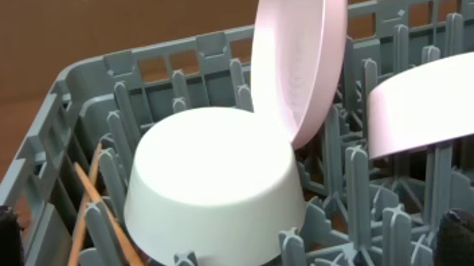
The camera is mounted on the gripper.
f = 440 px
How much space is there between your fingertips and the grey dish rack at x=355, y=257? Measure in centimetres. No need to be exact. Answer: 22 centimetres
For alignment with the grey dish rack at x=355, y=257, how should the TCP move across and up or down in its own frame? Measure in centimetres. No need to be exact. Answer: 8 centimetres to the right / 15 centimetres down
